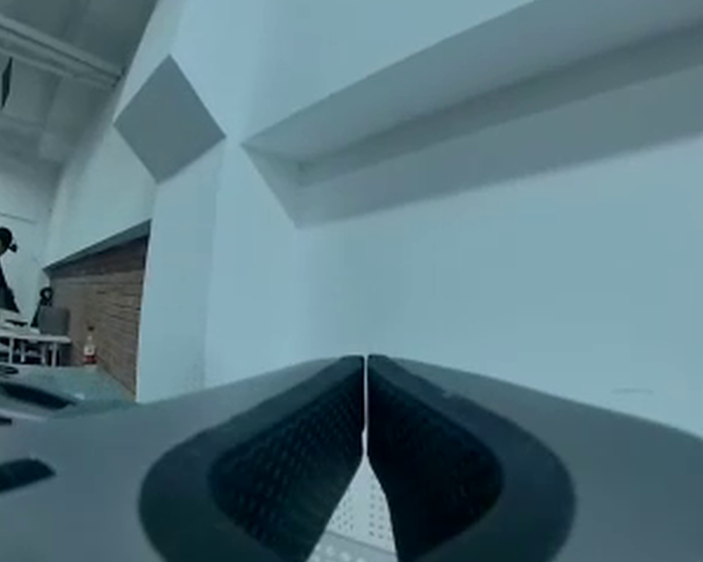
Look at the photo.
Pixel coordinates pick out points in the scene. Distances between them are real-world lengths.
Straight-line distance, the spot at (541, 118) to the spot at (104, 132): 8.8 feet.
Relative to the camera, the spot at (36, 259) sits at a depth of 13.2 feet.
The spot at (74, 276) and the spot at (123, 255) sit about 5.1 feet from each other.
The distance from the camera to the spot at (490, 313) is 1.6 feet.
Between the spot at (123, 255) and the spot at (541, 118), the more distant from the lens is the spot at (123, 255).
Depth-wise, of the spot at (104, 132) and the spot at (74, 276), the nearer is the spot at (104, 132).
